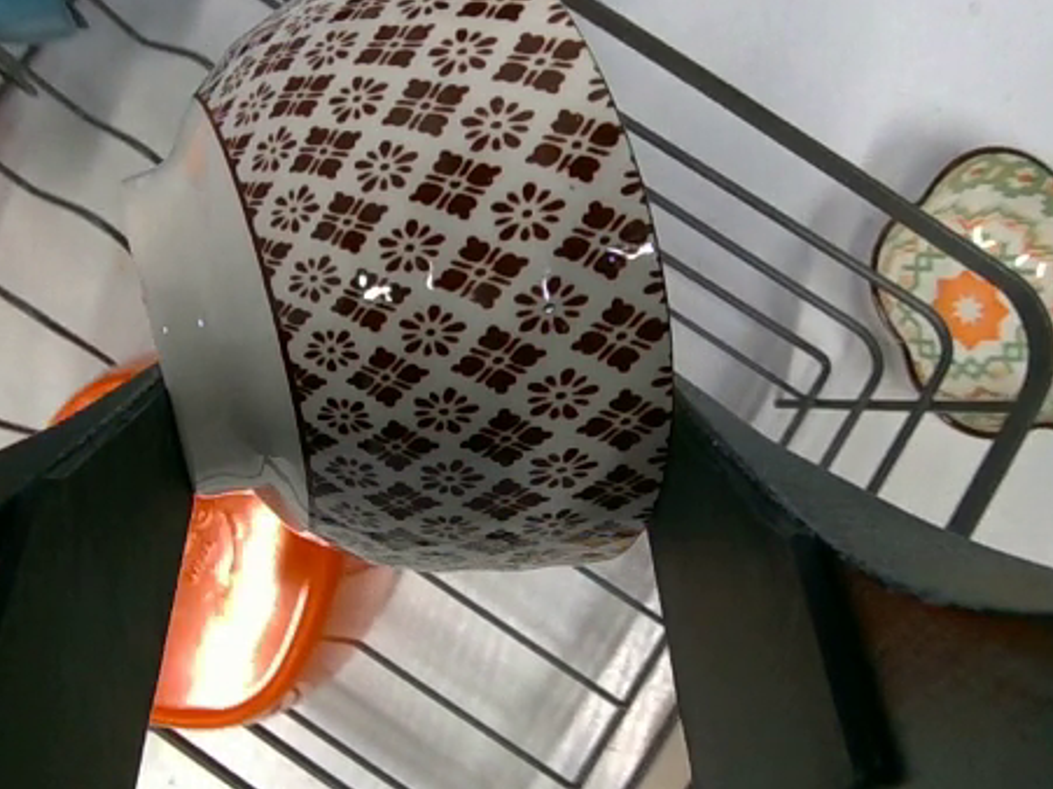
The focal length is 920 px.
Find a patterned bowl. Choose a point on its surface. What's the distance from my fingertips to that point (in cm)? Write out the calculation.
Where the fingertips would meet: pixel (427, 385), depth ≈ 14.9 cm
Patterned bowl: pixel (391, 229), depth ≈ 11.1 cm
Ahead = object depth − fingertip depth = 11.1 − 14.9 = -3.8 cm
Right of the fingertips ≈ -0.3 cm
Down from the fingertips ≈ -2.3 cm
Distance = √(ahead² + right² + down²) = √((-3.8)² + (-0.3)² + (-2.3)²) = 4.5 cm
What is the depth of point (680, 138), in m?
0.350
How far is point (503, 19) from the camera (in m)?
0.116
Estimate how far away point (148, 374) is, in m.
0.134
